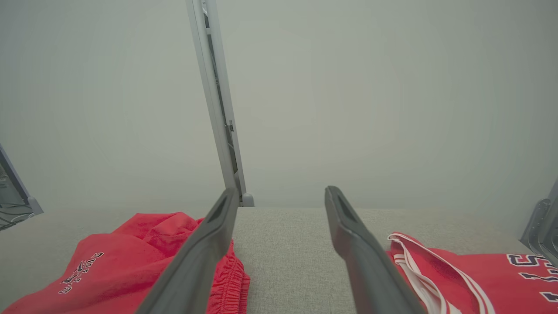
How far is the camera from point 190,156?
2.210 feet

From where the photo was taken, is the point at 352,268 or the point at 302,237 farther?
the point at 302,237

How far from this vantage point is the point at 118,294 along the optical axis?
22.5cm

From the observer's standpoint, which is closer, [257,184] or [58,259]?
[58,259]

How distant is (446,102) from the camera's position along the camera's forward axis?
526 millimetres

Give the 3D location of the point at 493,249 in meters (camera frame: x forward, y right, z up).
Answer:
(0.282, 0.299, -0.131)

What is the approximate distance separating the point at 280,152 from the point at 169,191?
0.417m

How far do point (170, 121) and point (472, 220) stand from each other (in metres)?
0.740

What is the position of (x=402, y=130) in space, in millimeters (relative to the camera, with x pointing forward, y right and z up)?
(572, 336, 68)

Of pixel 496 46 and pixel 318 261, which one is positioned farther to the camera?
pixel 496 46

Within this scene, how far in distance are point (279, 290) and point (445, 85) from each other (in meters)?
0.589

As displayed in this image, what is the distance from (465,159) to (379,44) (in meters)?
0.391

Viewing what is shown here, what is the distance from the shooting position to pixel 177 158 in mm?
683

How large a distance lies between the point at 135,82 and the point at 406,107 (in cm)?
73.7

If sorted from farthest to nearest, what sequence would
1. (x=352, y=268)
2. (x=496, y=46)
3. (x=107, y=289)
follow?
(x=496, y=46) > (x=107, y=289) > (x=352, y=268)

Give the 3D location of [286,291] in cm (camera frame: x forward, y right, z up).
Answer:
(25.0, 1.0, -16.0)

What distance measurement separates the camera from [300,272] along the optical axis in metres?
0.275

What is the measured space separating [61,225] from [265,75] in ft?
1.962

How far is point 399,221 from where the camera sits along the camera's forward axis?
0.363 m

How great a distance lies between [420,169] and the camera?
0.602 metres

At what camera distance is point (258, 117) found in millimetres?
633

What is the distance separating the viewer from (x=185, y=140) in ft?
2.141

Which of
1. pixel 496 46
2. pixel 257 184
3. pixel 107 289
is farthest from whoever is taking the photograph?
pixel 257 184
